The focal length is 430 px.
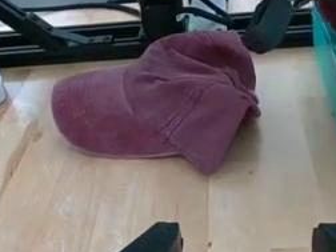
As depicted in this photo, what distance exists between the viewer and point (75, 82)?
45.0 cm

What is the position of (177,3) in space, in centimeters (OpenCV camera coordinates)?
(1.4, -15.0, 54.8)

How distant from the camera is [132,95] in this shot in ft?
1.376

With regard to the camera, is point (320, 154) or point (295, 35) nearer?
point (320, 154)

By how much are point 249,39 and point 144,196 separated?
156 mm

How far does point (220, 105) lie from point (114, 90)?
10.9 cm

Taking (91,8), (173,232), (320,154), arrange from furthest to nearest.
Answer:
1. (91,8)
2. (320,154)
3. (173,232)

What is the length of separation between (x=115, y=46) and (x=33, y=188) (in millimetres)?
233

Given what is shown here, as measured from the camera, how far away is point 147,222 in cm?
35.0

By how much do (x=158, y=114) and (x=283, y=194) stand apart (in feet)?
0.442

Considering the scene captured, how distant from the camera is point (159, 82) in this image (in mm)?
415

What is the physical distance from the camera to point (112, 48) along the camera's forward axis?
0.567m

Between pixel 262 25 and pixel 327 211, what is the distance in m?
0.151

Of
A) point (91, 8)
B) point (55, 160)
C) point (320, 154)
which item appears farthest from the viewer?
point (91, 8)

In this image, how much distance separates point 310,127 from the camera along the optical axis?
0.415 meters

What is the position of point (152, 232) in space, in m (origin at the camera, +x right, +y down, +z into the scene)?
(-0.003, 0.023, 0.094)

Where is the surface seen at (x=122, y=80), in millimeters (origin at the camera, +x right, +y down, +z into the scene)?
(-44, -44, 438)

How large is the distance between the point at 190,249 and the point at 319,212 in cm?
10.6

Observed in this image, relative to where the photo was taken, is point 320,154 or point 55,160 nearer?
point 320,154

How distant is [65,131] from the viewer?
43.0cm

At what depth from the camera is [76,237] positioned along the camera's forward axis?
1.141 ft

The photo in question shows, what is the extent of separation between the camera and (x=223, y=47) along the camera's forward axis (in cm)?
46.5

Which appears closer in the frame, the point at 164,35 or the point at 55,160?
the point at 55,160
